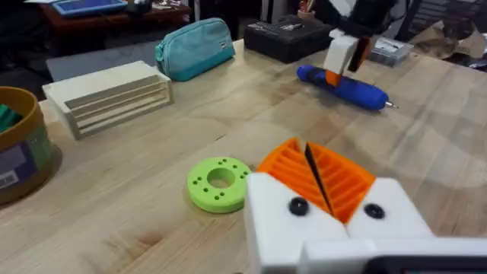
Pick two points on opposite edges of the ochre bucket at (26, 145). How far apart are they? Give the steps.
Actual size ~ 13.4 cm
Opposite edges: (27, 90), (27, 193)
Size in the image = 193 - 90 = 103 px
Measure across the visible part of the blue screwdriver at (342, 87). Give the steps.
Actual size ~ 22.0 cm
Opposite edges: (297, 72), (396, 106)
Size in the image = sqrt((396 - 297)**2 + (106 - 72)**2) = 105 px
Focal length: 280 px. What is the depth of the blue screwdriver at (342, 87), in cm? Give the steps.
Distance from the camera = focal length * actual size / size in the image = 280 * 22.0 / 105 = 58.7 cm
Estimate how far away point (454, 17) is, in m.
1.408
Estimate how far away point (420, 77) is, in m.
0.710
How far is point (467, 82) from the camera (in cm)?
70.0
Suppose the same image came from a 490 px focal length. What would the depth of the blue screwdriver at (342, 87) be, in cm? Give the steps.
Distance from the camera = focal length * actual size / size in the image = 490 * 22.0 / 105 = 102.7 cm
